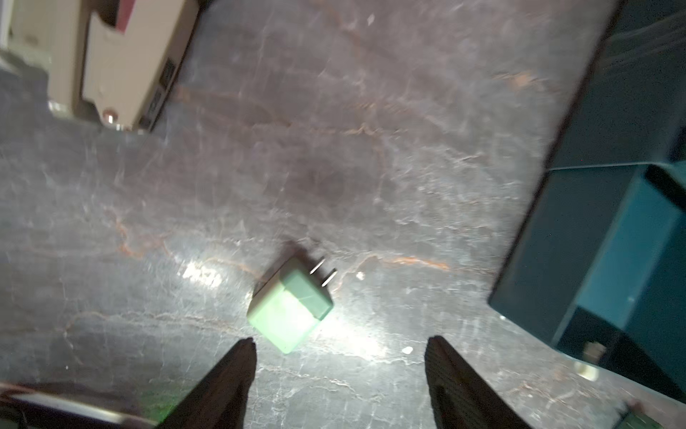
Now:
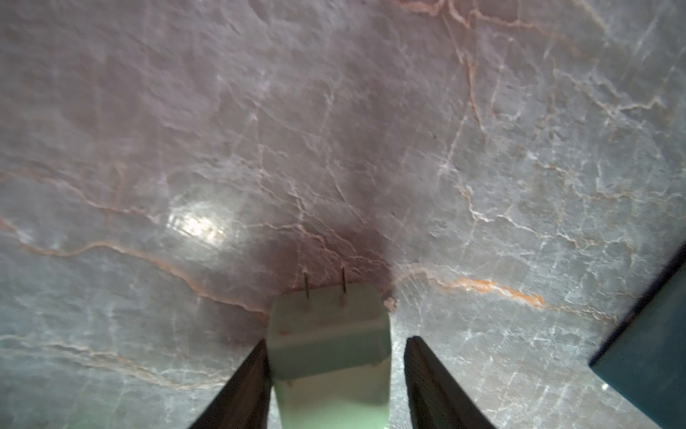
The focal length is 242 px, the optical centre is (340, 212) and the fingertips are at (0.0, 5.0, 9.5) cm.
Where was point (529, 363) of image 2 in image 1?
[450, 305]
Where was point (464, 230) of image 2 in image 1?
[393, 230]
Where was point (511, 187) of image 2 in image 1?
[414, 205]
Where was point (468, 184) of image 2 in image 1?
[390, 206]
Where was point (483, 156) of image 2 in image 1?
[395, 192]
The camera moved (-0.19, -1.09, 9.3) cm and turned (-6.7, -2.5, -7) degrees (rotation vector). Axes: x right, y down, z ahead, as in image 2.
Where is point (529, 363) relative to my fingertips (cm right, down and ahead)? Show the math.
In image 1: (450, 305)
Lens distortion: small
Corrected for the turn = (450, 305) rotated by (6.7, 2.5, 7) degrees = (448, 288)
Shift in x = 448 - 529 = -81 px
Pixels from centre = 448 - 340 = 108 px
Depth = (focal length * move right - pixels from centre * move ahead) / shift = (242 * (-0.19) - 108 * 9.3) / (-81) = (-45.98 - 1004.4) / (-81) = -1050.38 / (-81) = 13.0 cm
Right of the camera ~ 10.3 cm
Down from the camera ~ 7.6 cm
Offset = (right, down, depth) - fingertips = (10.3, 7.6, 13.0) - (0.0, 5.0, 9.5) = (10.3, 2.6, 3.5) cm
If I closed now, would that point be between the fingertips? no
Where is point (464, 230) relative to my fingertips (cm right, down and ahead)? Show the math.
In image 1: (393, 230)
Lens distortion: small
Corrected for the turn = (393, 230) rotated by (6.7, 2.5, 7) degrees = (403, 209)
Shift in x = 403 - 464 = -61 px
Pixels from centre = 403 - 340 = 63 px
Depth = (focal length * move right - pixels from centre * move ahead) / shift = (242 * (-0.19) - 63 * 9.3) / (-61) = (-45.98 - 585.9) / (-61) = -631.88 / (-61) = 10.4 cm
Right of the camera = (x - centre x) * depth / focal length = (464 - 340) * 10.4 / 242 = 5.3 cm
Down from the camera = (y - centre y) * depth / focal length = (230 - 212) * 10.4 / 242 = 0.8 cm
Offset = (right, down, depth) - fingertips = (5.3, 0.8, 10.4) - (0.0, 5.0, 9.5) = (5.3, -4.2, 0.9) cm
If I closed now, would that point be between the fingertips? no
